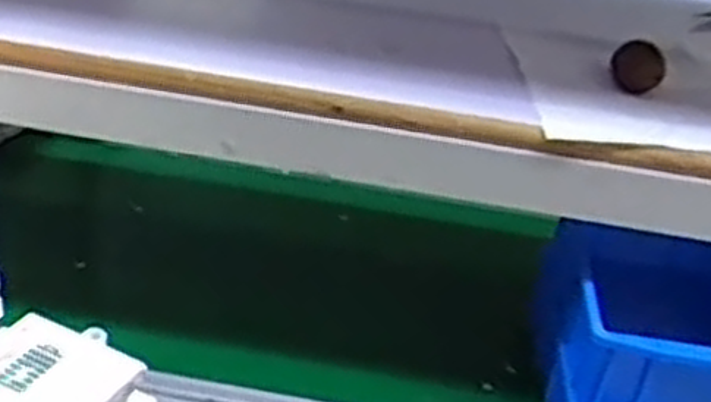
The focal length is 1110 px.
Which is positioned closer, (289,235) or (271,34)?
(271,34)

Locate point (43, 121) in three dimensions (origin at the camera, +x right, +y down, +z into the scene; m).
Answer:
(-0.188, -0.048, 0.656)

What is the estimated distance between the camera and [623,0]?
0.807 meters

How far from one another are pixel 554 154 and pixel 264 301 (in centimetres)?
39.6

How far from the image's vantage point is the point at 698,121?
2.169 ft

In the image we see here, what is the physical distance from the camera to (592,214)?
65.9cm

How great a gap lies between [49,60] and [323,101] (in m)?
0.164

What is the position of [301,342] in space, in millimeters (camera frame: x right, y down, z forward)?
(-48, 125, 983)

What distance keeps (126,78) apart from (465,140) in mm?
200

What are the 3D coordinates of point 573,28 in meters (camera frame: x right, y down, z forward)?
(0.149, -0.118, 0.771)

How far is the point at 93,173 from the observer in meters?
0.928

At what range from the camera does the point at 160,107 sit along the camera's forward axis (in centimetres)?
64.8

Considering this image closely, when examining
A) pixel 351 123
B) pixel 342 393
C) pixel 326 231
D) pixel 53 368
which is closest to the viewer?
pixel 53 368

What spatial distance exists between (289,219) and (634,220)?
33.3cm

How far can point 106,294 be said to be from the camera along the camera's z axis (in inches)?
38.90

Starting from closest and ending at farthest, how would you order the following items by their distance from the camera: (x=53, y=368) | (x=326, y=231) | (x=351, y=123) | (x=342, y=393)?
(x=53, y=368) < (x=351, y=123) < (x=342, y=393) < (x=326, y=231)

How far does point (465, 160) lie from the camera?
64.9 centimetres

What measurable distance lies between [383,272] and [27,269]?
0.319 metres

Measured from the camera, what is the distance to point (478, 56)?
0.720 m

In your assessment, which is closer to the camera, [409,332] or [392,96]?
[392,96]

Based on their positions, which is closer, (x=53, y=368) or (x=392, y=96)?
(x=53, y=368)

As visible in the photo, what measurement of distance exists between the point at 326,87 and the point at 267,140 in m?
0.047

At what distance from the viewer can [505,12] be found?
78.5 cm
